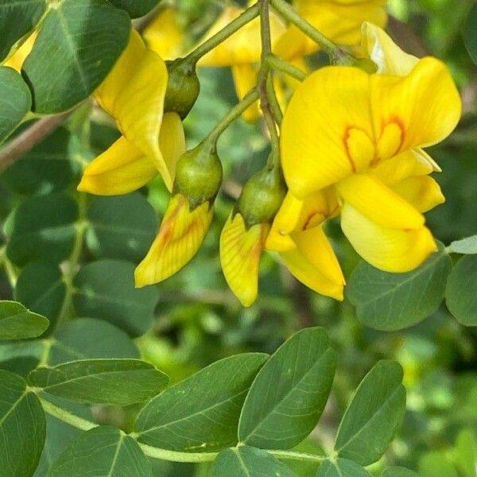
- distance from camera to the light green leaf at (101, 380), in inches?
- approximately 5.8 in
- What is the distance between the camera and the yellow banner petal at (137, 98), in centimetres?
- approximately 14.7 cm
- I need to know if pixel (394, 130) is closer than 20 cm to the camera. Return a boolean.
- true
